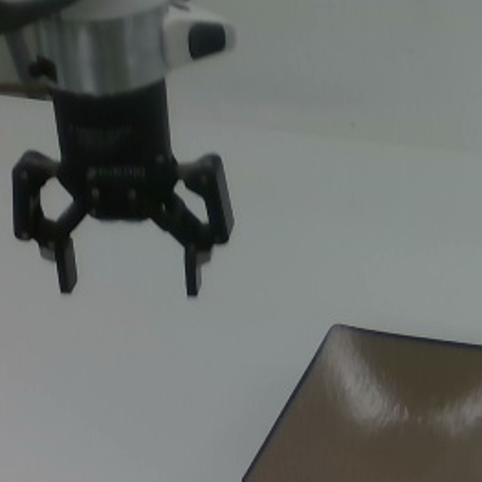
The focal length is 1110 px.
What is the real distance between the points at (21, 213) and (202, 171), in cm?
13.6
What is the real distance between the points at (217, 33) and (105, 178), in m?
0.125
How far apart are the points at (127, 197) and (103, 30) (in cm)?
12.8
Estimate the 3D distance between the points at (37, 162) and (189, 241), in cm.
11.8
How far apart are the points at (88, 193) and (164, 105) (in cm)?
8.1
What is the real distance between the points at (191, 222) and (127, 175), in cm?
6.2
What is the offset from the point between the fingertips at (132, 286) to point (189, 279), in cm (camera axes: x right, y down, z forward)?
4.4, -0.7, -2.0
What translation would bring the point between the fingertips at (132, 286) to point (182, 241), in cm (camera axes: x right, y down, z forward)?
4.1, -3.5, -3.5
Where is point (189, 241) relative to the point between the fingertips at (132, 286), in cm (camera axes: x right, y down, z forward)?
4.6, -3.5, -3.6
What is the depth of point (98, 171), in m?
0.760
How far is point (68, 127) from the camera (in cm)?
72.4
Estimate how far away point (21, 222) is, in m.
0.782
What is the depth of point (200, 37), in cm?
73.9
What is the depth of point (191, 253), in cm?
78.3
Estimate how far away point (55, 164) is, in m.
0.771
